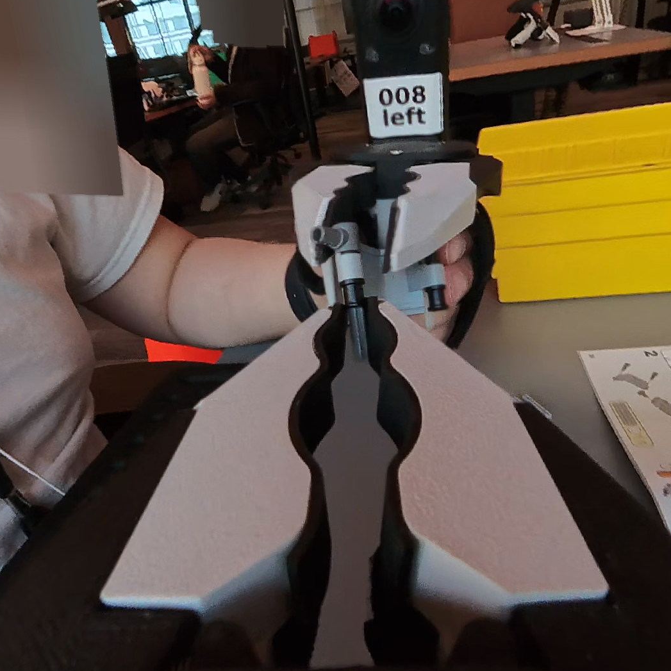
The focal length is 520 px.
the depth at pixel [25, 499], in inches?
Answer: 11.3
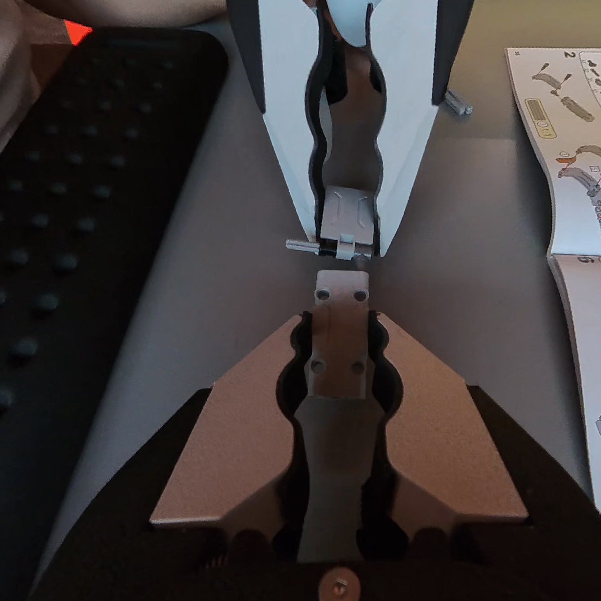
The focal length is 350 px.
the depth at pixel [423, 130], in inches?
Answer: 5.9
